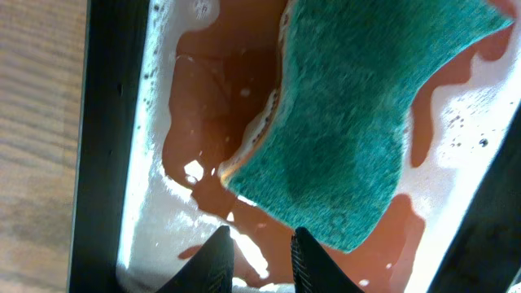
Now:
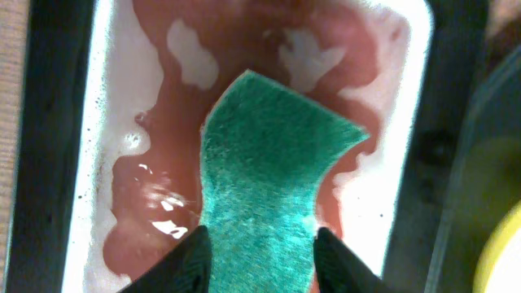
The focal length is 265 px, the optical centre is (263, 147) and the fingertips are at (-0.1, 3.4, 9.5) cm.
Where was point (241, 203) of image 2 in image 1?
[329, 95]
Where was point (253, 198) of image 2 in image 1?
[346, 90]
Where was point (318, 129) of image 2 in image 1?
[444, 7]
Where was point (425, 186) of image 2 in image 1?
out of view
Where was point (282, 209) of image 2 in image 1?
[377, 109]
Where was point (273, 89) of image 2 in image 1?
out of view
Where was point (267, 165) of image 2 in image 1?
[372, 47]
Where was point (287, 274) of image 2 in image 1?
[369, 188]
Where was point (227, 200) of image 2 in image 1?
[312, 92]
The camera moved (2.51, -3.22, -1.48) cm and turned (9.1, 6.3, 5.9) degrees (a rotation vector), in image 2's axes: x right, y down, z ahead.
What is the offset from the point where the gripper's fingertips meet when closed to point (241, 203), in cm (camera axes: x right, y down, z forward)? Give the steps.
Match in image 1: (329, 95)
Lens distortion: small
With the camera's turn undone = (329, 95) rotated by (-9.1, -6.3, -5.9) degrees = (294, 134)
Parallax in y = 134 - 203 = -69 px
Pixels from centre = 134 - 147 = -13 px
Depth = (focal length * move down - pixels from centre * move ahead) / parallax = (265 * (-3.22) - (-13) * (-1.48)) / (-69) = (-853.3 - 19.24) / (-69) = -872.54 / (-69) = 12.6 cm
Right of the camera = (x - centre x) * depth / focal length = (241 - 263) * 12.6 / 265 = -1.0 cm
Down from the camera = (y - centre y) * depth / focal length = (203 - 147) * 12.6 / 265 = 2.7 cm
Offset = (right, down, depth) - fingertips = (-1.0, 2.7, 12.6) - (-0.1, 3.4, 9.5) = (-0.9, -0.7, 3.1) cm
Between the fingers? no
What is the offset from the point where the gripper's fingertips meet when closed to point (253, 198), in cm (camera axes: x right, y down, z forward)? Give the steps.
Match in image 1: (346, 90)
Lens distortion: small
With the camera's turn undone = (346, 90) rotated by (-9.1, -6.3, -5.9) degrees = (310, 127)
Parallax in y = 127 - 198 = -71 px
Pixels from centre = 127 - 147 = -20 px
Depth = (focal length * move down - pixels from centre * move ahead) / parallax = (265 * (-3.22) - (-20) * (-1.48)) / (-71) = (-853.3 - 29.6) / (-71) = -882.9 / (-71) = 12.4 cm
Right of the camera = (x - centre x) * depth / focal length = (253 - 263) * 12.4 / 265 = -0.5 cm
Down from the camera = (y - centre y) * depth / focal length = (198 - 147) * 12.4 / 265 = 2.4 cm
Offset = (right, down, depth) - fingertips = (-0.5, 2.4, 12.4) - (-0.1, 3.4, 9.5) = (-0.4, -1.0, 2.9) cm
Between the fingers? no
